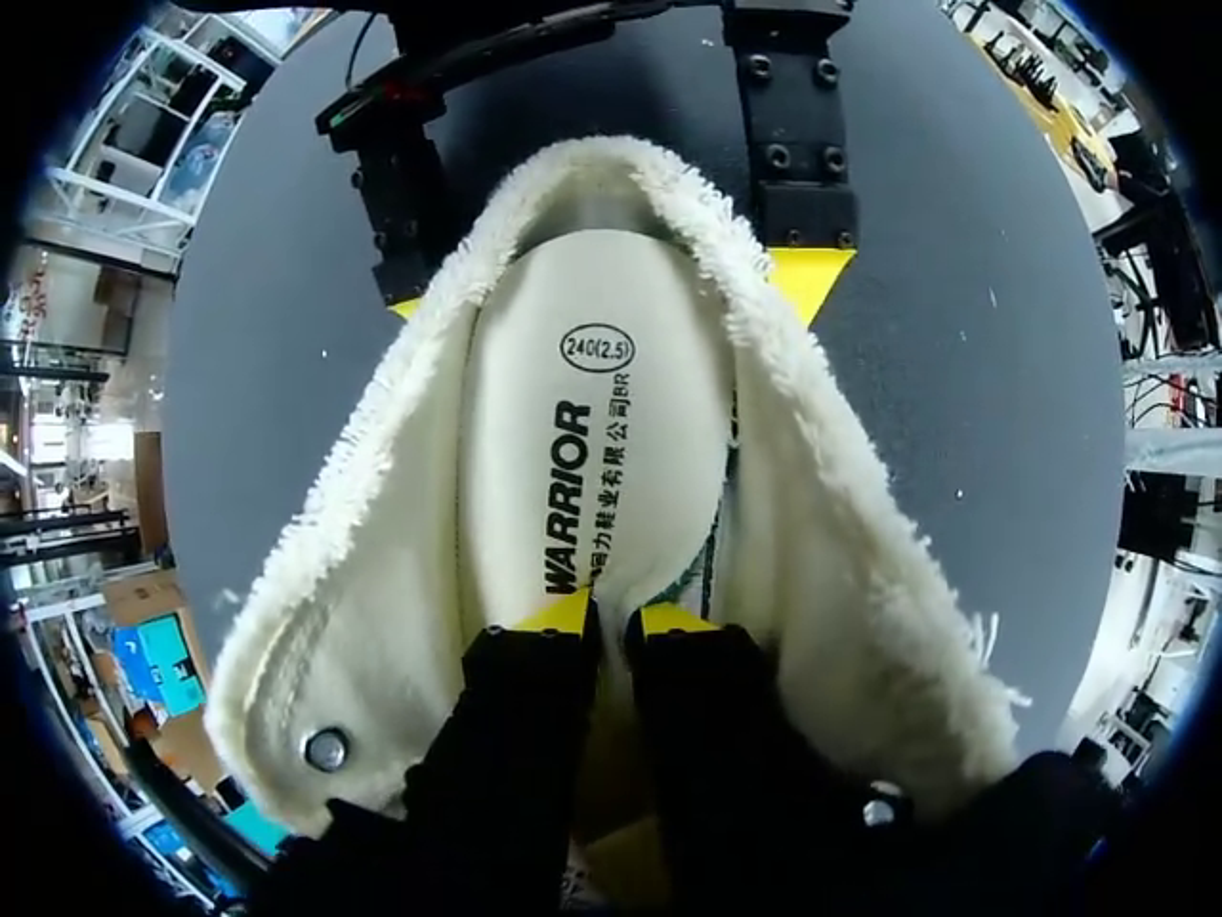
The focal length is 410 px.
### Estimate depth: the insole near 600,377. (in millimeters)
96 millimeters from the camera.

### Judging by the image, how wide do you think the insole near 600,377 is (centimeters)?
6.6 centimeters

